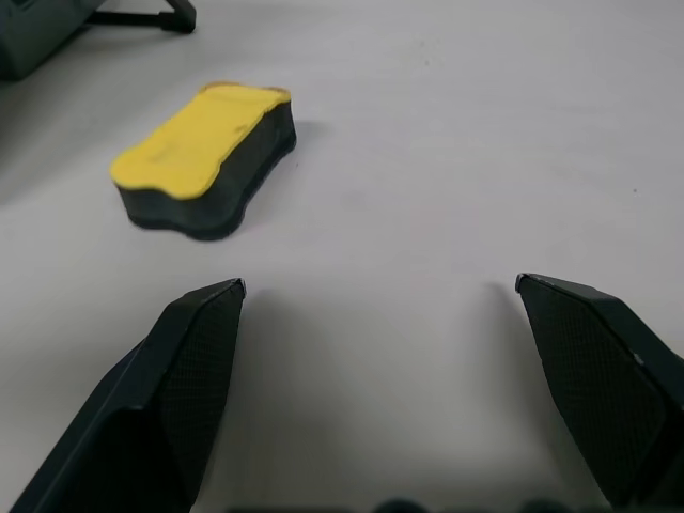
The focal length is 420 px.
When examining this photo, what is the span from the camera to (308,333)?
0.338 feet

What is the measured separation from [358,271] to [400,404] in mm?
38

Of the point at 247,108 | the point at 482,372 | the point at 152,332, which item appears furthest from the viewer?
the point at 247,108

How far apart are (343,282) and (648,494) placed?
0.243 feet

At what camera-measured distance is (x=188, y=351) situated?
0.07 meters

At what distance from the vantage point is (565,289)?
8.2 centimetres

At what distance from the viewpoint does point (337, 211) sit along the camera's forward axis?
134mm

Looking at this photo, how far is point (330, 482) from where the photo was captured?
83 millimetres

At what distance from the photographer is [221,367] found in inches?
3.20

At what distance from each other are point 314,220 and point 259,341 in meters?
0.04

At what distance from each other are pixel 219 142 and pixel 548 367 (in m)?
0.10

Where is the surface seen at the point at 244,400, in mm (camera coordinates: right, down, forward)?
(-20, 32, 93)

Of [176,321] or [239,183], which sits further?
[239,183]

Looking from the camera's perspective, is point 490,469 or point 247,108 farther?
point 247,108

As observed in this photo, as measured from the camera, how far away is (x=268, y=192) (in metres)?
0.14

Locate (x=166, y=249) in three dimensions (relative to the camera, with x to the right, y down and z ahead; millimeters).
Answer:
(-50, -2, 124)

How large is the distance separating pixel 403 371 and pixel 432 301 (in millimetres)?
21

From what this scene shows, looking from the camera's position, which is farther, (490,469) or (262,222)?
(262,222)

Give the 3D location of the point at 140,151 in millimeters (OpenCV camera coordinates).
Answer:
(-58, -31, 123)

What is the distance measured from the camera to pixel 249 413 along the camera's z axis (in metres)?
0.09

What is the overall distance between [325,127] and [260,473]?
0.406 feet

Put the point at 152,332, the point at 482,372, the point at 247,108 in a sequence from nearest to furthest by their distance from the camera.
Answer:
the point at 152,332
the point at 482,372
the point at 247,108

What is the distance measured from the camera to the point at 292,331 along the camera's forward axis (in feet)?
0.34
